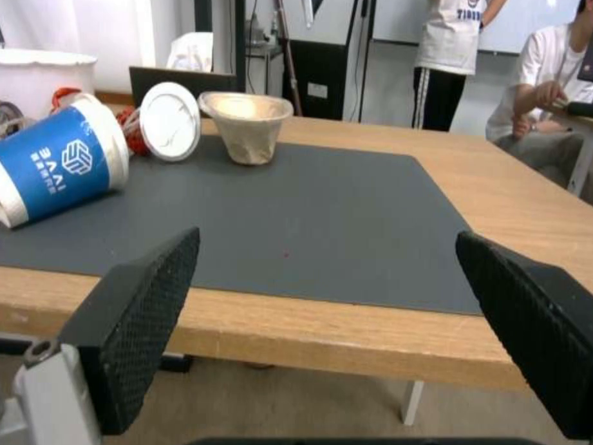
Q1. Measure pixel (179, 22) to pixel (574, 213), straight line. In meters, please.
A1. The distance is about 0.967 meters.

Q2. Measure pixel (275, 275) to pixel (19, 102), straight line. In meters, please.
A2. The distance is about 0.530 meters.

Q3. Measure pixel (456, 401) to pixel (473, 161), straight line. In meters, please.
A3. The distance is about 0.816 meters.

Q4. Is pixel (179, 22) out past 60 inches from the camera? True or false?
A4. False

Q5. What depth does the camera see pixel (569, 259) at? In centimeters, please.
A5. Looks like 30.8 centimeters.

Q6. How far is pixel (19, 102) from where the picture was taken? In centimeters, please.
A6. Pixel (19, 102) sits about 51.4 centimeters away.

